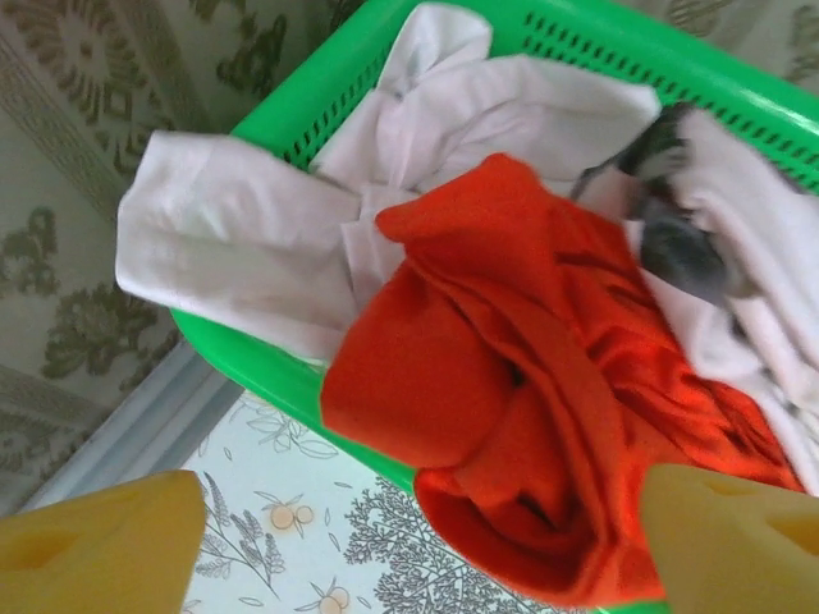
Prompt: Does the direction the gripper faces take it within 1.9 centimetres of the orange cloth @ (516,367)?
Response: Nope

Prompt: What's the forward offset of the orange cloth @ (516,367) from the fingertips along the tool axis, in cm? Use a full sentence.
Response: To be level with the orange cloth @ (516,367), the gripper must still advance 5.9 centimetres.

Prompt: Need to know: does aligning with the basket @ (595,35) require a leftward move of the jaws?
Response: Nope

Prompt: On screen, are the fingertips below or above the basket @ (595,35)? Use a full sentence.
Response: The fingertips appear below the basket @ (595,35) in the frame.

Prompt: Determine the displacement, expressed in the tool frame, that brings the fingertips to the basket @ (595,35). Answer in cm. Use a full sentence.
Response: In the end effector's own frame, reaching the basket @ (595,35) takes a move of 9.4 centimetres to the right, 8.8 centimetres up and 23.2 centimetres forward.

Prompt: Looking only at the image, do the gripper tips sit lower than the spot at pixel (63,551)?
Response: Nope.

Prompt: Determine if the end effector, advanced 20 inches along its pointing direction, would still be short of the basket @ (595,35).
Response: Nope

